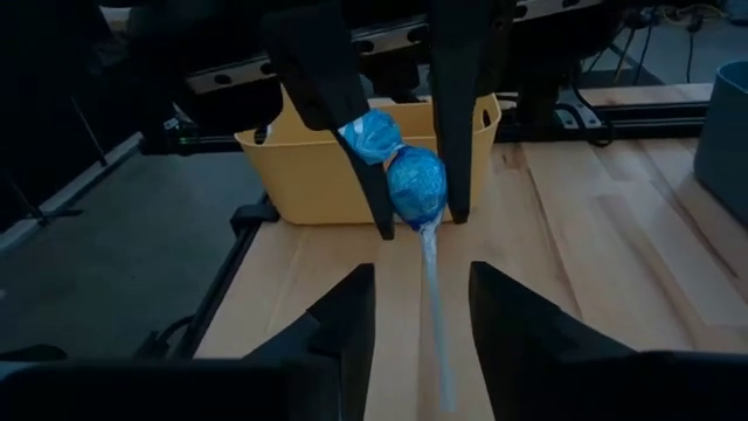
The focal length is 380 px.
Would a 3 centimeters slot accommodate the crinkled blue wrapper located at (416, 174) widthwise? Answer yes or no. yes
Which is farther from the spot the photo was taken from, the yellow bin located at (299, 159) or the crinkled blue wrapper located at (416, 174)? yellow bin
